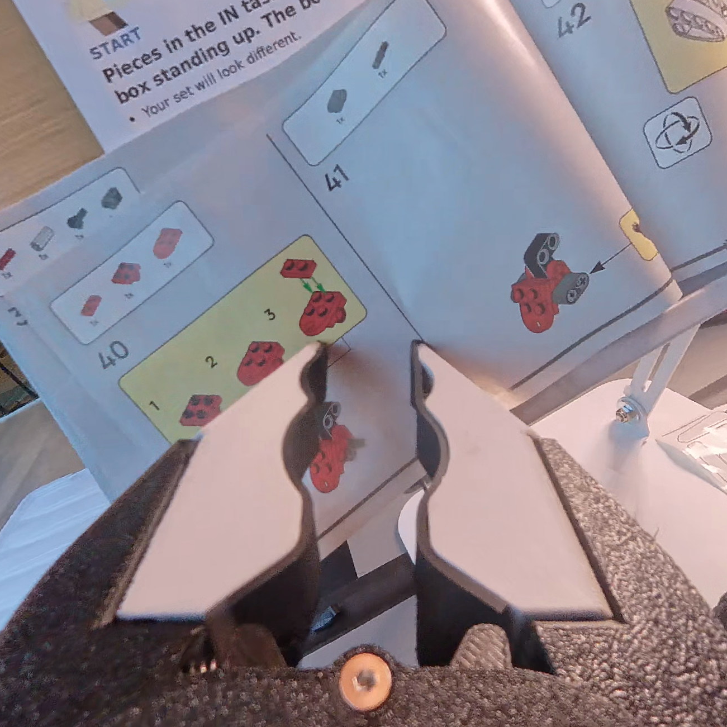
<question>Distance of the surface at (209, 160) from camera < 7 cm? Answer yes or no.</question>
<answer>No.</answer>
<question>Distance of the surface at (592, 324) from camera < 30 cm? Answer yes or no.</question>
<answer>Yes.</answer>
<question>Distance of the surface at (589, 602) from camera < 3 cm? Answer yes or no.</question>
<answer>No.</answer>
